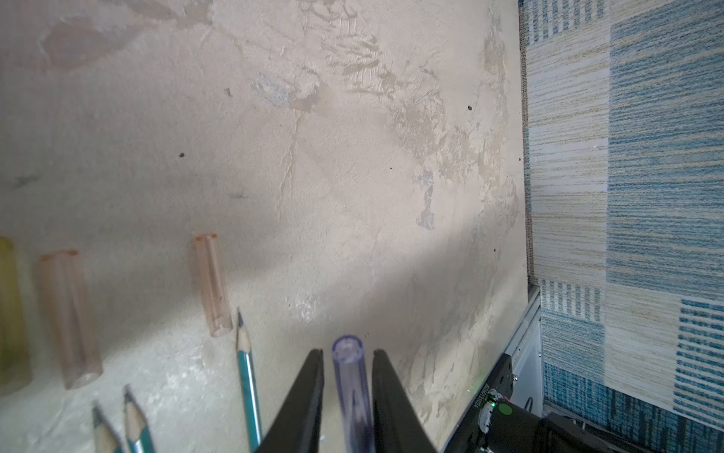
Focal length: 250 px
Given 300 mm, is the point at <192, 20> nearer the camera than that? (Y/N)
Y.

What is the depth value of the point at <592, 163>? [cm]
42.5 cm.

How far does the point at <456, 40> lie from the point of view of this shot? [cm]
28.4 cm.

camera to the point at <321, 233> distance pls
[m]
0.169 m.

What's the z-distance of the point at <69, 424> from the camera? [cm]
9.6 cm.

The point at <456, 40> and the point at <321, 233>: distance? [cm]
26.7 cm.

